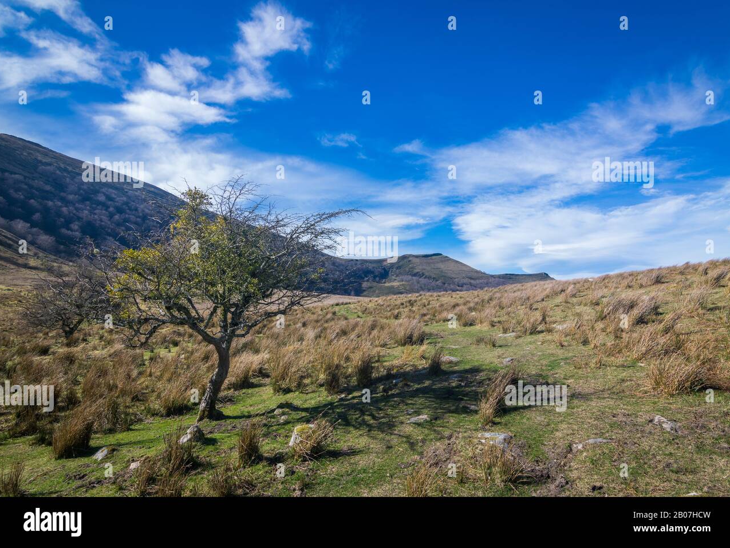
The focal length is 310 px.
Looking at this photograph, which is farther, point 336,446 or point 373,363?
point 373,363

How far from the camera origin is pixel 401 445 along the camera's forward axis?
4.59 m

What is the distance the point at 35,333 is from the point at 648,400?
24.6 metres

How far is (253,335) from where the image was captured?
1546 cm

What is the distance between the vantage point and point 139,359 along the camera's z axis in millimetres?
12013

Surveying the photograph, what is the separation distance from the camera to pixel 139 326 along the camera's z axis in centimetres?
561

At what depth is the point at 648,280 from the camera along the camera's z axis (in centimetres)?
1490

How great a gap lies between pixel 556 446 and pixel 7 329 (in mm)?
25690

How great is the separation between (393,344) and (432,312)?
26.2ft

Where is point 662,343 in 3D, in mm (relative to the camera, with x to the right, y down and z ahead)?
(5890, 1370, 6143)

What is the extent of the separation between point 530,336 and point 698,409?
6345 mm

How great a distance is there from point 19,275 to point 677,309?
7167cm

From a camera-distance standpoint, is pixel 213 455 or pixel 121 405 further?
pixel 121 405

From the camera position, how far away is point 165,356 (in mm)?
12744

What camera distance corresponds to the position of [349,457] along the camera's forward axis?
14.4 ft

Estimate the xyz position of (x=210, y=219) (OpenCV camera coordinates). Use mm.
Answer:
(-3740, -1319, 7559)

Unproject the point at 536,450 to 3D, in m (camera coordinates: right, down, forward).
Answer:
(2.17, 2.23, 3.92)

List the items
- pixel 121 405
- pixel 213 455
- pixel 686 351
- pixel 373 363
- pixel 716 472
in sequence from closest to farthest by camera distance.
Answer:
pixel 716 472 → pixel 213 455 → pixel 686 351 → pixel 121 405 → pixel 373 363

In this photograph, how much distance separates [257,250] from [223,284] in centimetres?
101

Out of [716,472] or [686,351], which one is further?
[686,351]

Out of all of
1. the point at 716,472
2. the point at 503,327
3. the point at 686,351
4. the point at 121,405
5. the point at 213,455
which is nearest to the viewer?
the point at 716,472

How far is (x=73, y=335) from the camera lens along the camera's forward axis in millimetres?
15603

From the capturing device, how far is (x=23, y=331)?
54.8 ft
